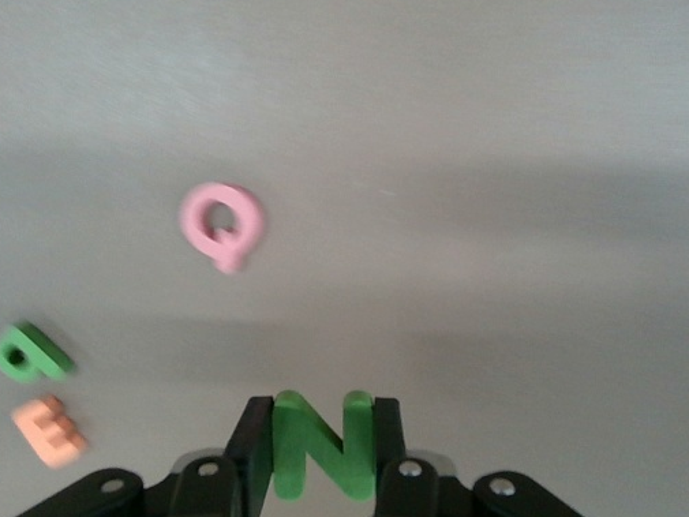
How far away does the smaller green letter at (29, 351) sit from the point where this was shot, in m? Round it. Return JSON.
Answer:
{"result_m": 0.26}
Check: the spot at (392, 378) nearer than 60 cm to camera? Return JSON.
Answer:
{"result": true}
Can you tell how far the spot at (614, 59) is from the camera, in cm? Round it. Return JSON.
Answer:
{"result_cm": 21}
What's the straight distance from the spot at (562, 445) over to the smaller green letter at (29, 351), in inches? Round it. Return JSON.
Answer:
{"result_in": 10}
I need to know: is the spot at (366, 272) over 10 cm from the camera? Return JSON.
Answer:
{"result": true}
